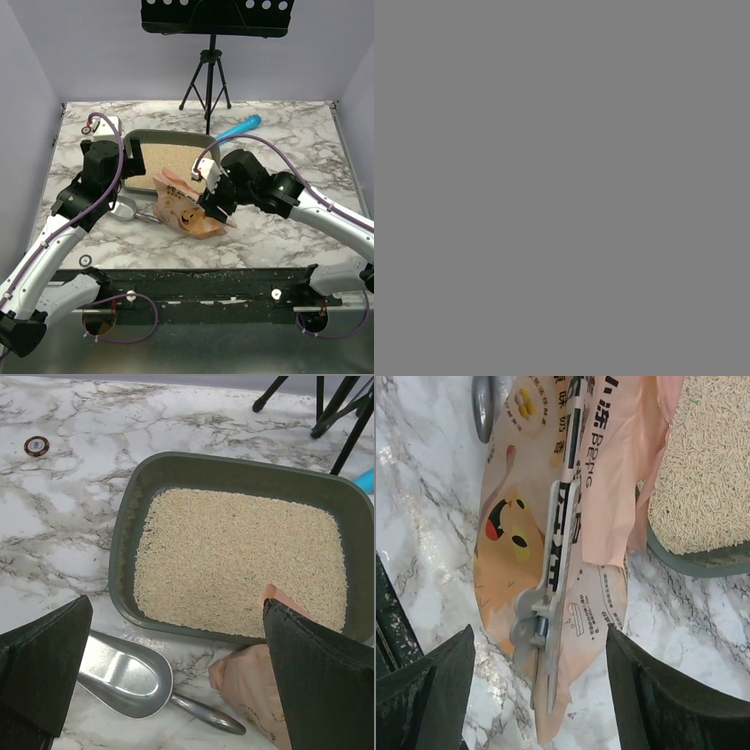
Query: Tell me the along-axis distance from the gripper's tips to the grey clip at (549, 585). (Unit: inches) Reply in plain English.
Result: Still 1.7 inches.
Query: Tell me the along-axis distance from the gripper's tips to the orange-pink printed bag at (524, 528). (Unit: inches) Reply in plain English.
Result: Still 3.7 inches.
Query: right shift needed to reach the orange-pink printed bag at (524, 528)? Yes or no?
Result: no
